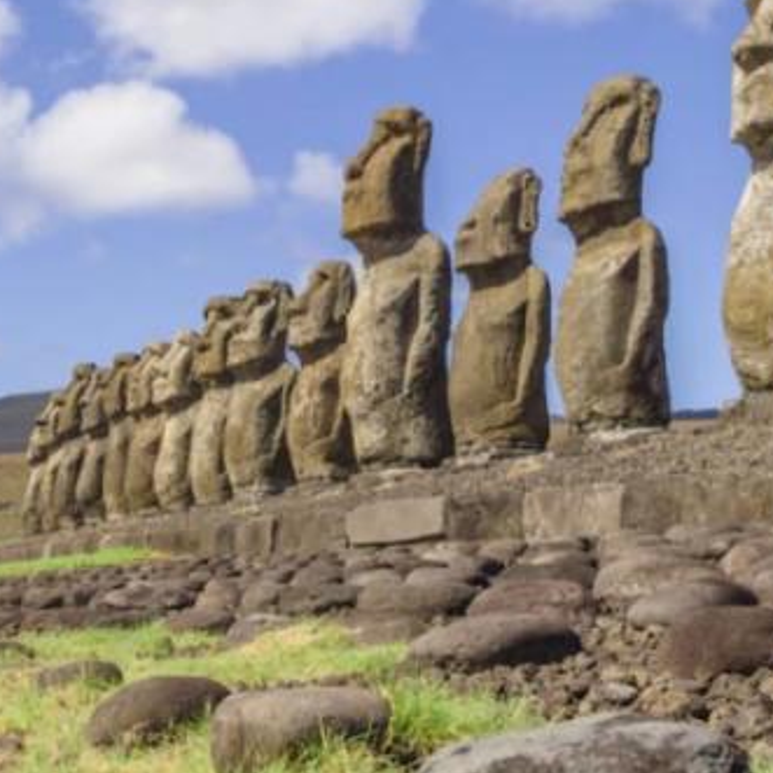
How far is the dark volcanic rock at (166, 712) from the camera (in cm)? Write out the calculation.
Endpoints: (82, 729), (230, 692)
Physical span ≈ 40.5 cm
Apparent span = √((230 - 82)² + (729 - 692)²) = 153 px
Focal length ≈ 2050 px
Distance from the camera = focal length × physical span / apparent span = 2050 × 40.5 / 153 = 542.6 cm
